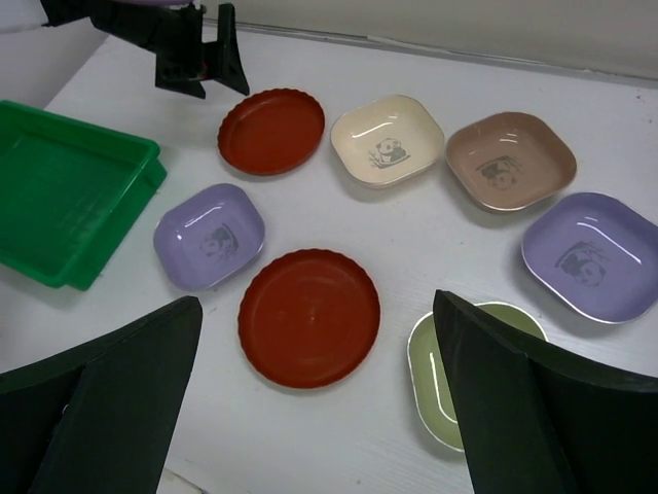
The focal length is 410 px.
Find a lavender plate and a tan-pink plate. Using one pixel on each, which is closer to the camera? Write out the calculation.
Lavender plate: at (590, 249), depth: about 48.0 cm
Tan-pink plate: at (508, 159), depth: about 55.5 cm
Compare the depths: 48.0 < 55.5
Closer to the camera: lavender plate
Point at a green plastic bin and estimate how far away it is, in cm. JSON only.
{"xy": [78, 180], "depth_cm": 66.4}
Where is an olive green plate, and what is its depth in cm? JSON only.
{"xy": [433, 398], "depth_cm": 43.2}
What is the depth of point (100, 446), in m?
0.085
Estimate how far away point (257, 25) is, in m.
0.792
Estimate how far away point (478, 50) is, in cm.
66.8
